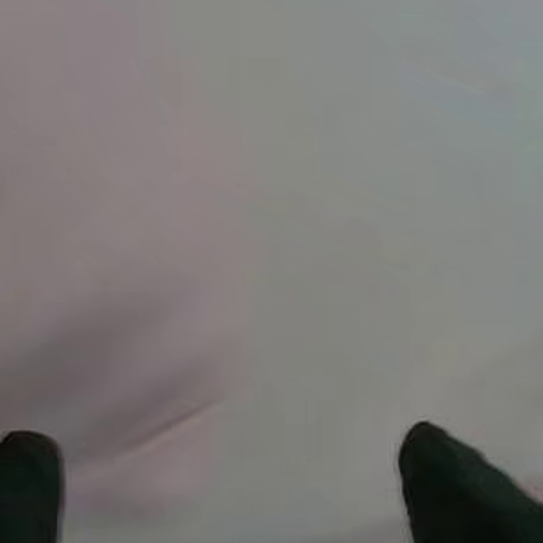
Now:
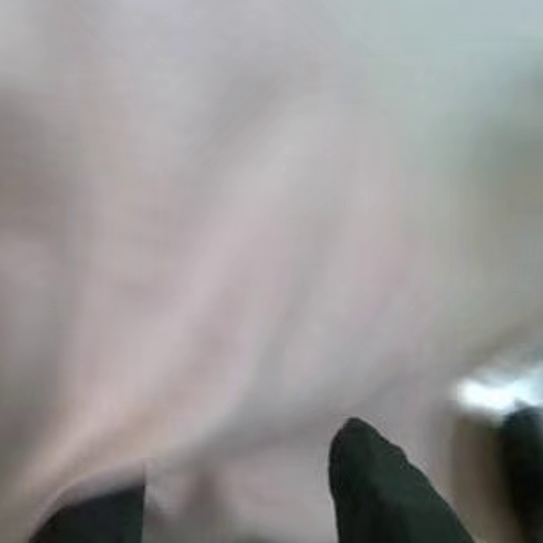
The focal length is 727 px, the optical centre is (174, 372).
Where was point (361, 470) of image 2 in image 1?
on the gripper
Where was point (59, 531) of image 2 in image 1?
on the gripper
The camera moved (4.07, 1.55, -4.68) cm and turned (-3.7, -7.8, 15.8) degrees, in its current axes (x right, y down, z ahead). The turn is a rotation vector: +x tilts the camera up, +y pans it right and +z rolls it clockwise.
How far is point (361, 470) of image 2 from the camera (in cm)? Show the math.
Same point in image 1: it moves with the camera, so can't triangulate
Depth by eye: about 9.1 cm
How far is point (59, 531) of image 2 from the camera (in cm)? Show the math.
Same point in image 1: it moves with the camera, so can't triangulate
Depth by eye: about 8.1 cm
